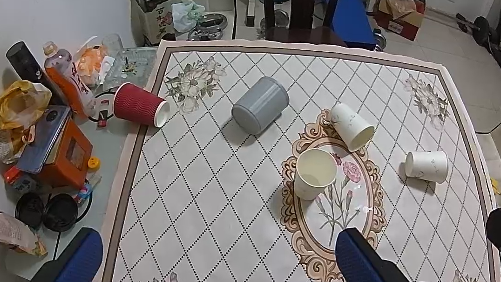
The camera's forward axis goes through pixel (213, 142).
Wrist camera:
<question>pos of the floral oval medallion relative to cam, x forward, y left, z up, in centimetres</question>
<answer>(50.8, -26.7, -10.9)</answer>
